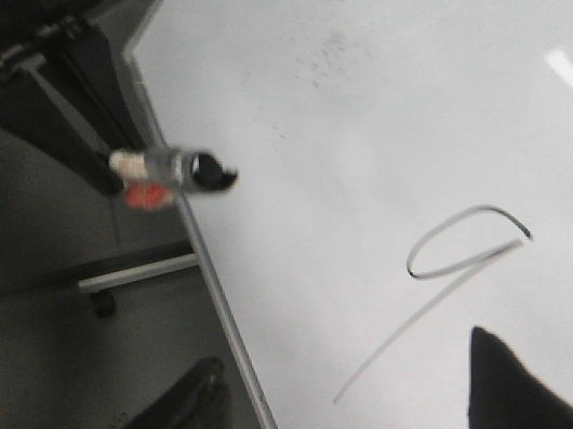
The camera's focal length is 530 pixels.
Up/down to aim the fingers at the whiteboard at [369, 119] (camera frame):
up
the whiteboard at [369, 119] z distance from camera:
46.8cm
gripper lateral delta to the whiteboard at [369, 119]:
right by 1.8cm
